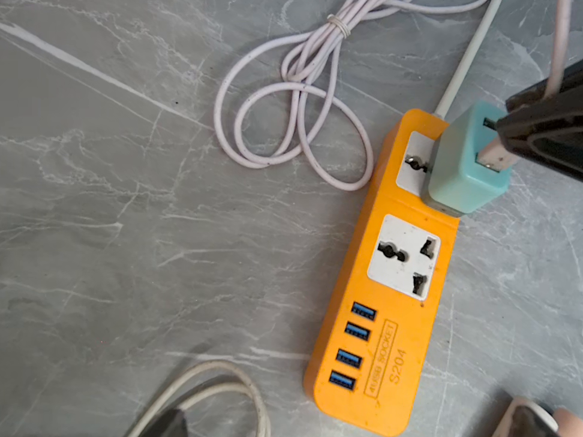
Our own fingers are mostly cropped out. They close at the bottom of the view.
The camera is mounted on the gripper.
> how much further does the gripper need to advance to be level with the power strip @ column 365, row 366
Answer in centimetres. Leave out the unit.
7.6
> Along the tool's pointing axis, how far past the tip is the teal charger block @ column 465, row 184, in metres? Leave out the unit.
0.109
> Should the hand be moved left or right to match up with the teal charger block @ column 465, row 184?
right
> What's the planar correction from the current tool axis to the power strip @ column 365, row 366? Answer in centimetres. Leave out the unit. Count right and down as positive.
0.7, 6.4
